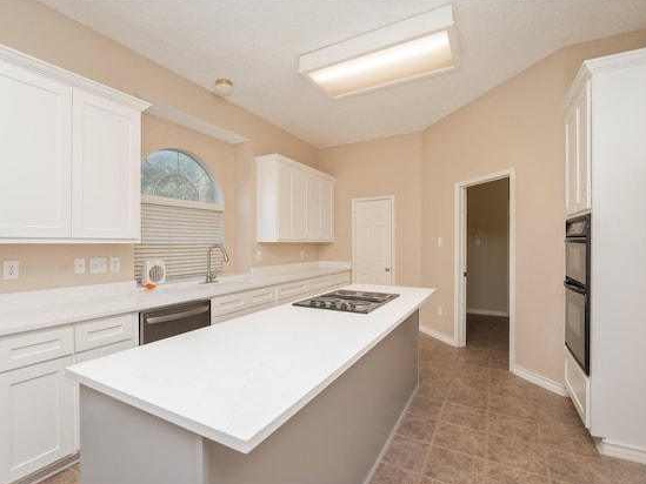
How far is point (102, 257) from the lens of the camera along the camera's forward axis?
2.43m

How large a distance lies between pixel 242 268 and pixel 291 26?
266 centimetres

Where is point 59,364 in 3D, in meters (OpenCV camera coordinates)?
(-1.46, 0.68, 1.74)

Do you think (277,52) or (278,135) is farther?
(278,135)

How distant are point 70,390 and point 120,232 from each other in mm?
1050

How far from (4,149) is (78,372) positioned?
4.92 ft

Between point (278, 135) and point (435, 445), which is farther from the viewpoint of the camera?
point (278, 135)

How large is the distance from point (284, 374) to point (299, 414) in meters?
0.25

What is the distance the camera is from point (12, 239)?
70.1 inches

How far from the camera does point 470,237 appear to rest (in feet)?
19.4

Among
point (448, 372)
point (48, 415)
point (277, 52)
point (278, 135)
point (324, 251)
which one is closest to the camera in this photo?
point (48, 415)

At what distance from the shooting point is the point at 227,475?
34.1 inches

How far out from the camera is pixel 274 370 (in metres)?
1.07

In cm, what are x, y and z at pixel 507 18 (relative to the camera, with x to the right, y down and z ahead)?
(135, -164, 236)

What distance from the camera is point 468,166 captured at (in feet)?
12.4

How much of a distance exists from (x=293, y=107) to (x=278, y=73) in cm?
79

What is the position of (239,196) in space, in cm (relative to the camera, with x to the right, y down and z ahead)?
(-107, -58, 408)

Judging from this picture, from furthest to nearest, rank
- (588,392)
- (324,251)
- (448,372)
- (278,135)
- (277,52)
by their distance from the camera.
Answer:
(324,251) > (278,135) > (448,372) > (277,52) > (588,392)

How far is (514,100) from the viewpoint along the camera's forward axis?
10.5 feet

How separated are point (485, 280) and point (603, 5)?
438cm

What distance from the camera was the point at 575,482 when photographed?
5.82 feet

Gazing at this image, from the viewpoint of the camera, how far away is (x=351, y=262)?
17.2 feet

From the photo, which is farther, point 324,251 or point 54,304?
point 324,251
